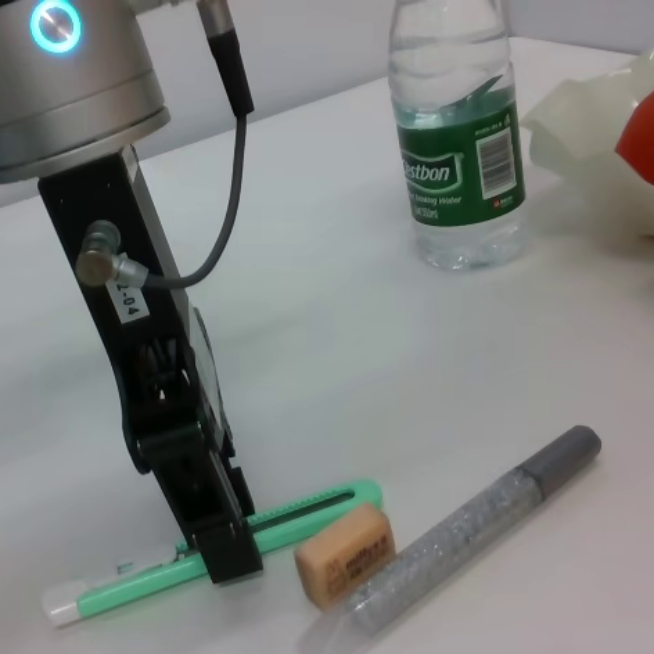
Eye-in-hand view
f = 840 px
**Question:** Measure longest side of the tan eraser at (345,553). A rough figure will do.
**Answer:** 3 centimeters.

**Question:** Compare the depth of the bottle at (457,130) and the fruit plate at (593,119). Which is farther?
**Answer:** The fruit plate.

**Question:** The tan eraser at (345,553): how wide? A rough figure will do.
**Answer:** 2 centimeters.

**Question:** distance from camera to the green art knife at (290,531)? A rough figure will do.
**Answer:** 31 centimeters.

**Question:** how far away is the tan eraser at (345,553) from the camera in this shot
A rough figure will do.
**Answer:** 27 centimeters.

